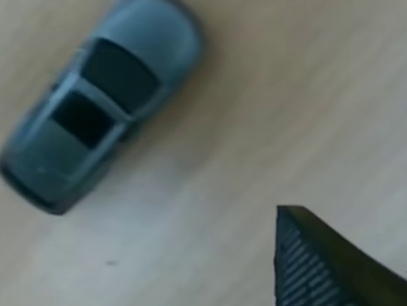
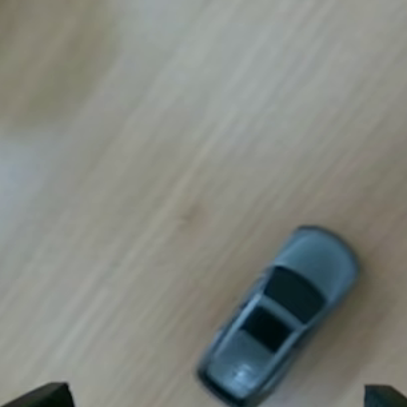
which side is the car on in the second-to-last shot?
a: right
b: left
b
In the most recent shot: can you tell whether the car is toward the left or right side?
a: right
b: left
a
